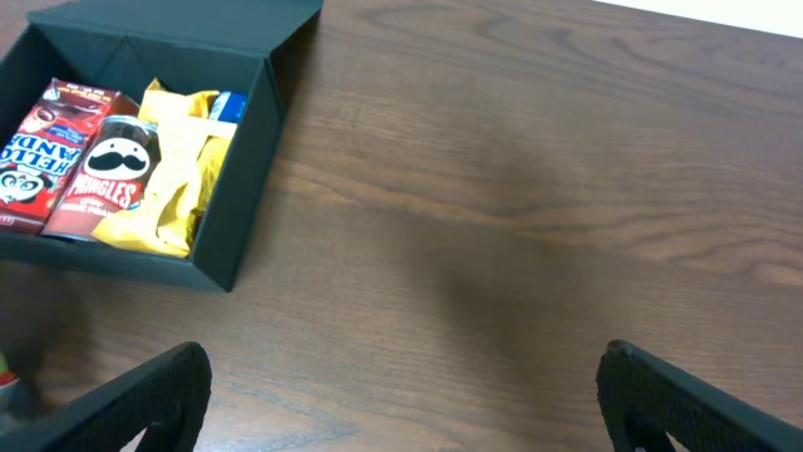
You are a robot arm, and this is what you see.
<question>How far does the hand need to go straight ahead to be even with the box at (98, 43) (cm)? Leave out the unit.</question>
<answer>30.4</answer>
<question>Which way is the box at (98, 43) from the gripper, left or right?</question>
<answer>left</answer>
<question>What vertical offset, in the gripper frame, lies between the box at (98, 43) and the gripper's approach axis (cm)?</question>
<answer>up by 6.9</answer>
